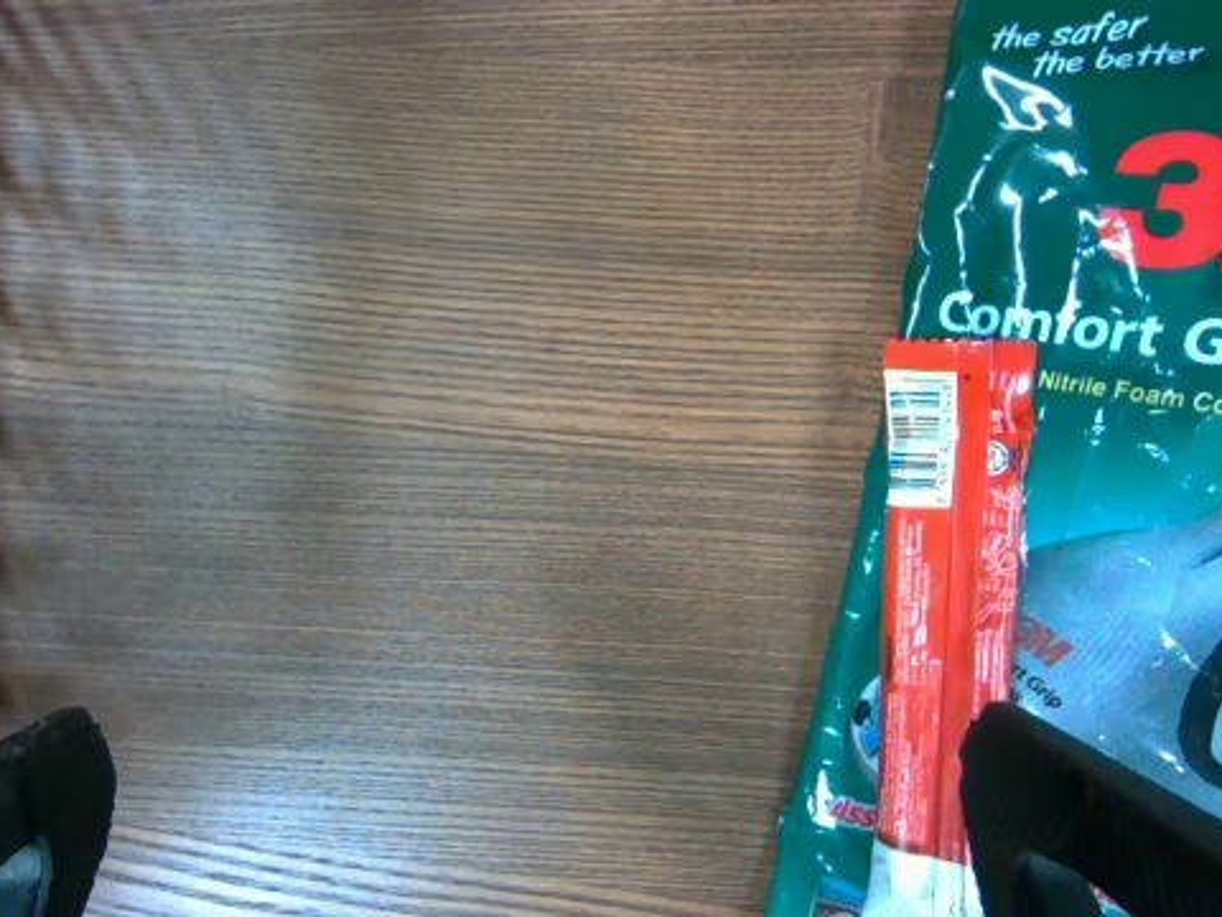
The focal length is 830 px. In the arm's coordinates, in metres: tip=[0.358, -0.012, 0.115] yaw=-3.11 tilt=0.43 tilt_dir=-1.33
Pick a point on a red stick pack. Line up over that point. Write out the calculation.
Red stick pack: pixel (955, 380)
Going straight down, the gripper lands at: (582, 571)
Gap right in the picture ≈ 0.087 m
Gap up in the picture ≈ 0.050 m
Picture right, in the arm's axes = (cos(yaw), sin(yaw)) = (cos(-3.11), sin(-3.11)) = (-1.000, -0.032)
Picture up, in the arm's axes = (-sin(yaw), cos(yaw)) = (0.032, -1.000)
Move = gap right × picture right + gap up × picture up = 0.087 × (-1.000, -0.032) + 0.050 × (0.032, -1.000) = (-0.085, -0.053) m
New position = tip + move = (0.358, -0.012) + (-0.085, -0.053) = (0.273, -0.065) m
Distance to move = √((-0.085)² + (-0.053)²) = 0.100 m
Lined up before the move (within 0.02 m)? 0.100 ≥ 0.02, so no
